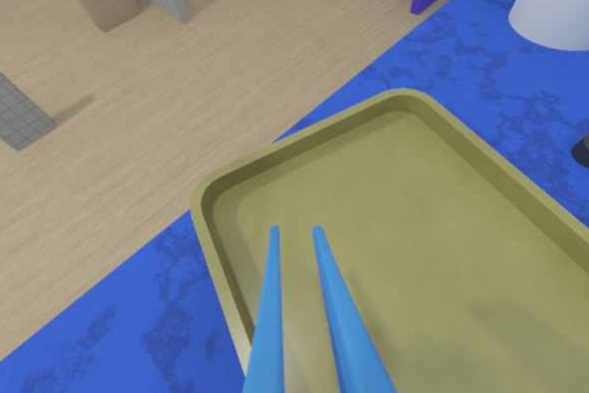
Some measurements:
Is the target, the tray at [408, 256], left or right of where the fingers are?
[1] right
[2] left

[1]

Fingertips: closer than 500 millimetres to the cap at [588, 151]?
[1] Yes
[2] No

[1]

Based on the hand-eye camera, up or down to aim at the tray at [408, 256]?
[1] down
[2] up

[1]

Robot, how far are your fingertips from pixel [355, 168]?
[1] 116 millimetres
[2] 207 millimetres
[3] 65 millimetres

[1]

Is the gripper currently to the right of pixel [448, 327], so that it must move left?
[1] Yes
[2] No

[2]

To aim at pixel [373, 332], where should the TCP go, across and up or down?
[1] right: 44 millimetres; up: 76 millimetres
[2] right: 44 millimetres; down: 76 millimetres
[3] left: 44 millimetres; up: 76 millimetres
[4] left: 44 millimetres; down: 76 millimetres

[2]

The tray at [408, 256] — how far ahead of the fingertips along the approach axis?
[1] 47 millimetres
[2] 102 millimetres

[1]

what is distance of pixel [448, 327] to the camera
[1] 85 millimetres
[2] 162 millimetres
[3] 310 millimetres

[2]

